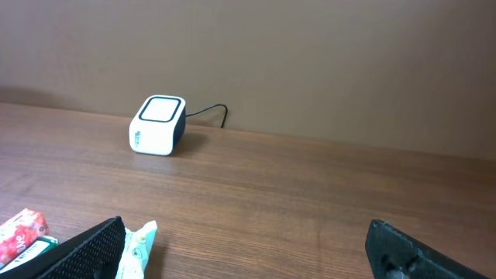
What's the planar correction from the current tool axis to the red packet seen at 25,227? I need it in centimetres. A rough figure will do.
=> 23 cm to the left and 12 cm down
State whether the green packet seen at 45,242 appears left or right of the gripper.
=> left
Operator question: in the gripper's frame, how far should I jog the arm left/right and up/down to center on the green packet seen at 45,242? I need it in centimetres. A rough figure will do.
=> 21 cm to the left and 14 cm down
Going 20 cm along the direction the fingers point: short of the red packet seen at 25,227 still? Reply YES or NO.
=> NO
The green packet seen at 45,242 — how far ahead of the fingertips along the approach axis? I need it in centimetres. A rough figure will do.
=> 12 cm
